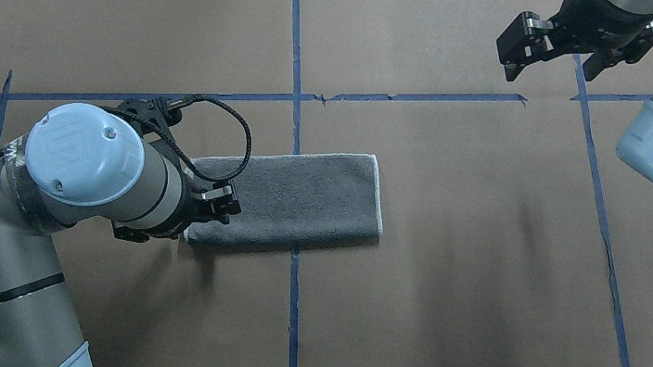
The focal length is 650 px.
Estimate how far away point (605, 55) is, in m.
0.660
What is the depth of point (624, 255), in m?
0.822
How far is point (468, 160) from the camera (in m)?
0.865
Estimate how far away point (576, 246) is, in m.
0.825
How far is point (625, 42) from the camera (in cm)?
60.1
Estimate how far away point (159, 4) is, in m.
0.946
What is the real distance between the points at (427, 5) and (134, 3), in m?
0.427
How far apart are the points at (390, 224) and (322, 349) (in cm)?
17.8
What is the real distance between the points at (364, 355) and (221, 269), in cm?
20.5
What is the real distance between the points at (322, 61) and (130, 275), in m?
0.391
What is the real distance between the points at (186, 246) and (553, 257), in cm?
46.3
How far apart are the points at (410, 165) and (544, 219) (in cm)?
18.5
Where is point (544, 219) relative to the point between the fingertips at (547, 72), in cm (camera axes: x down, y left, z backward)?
17.2, -3.7, -11.4
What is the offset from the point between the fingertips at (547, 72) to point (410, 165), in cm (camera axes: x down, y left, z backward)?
10.2, 13.4, -13.4
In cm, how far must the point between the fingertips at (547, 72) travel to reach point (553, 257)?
24.1
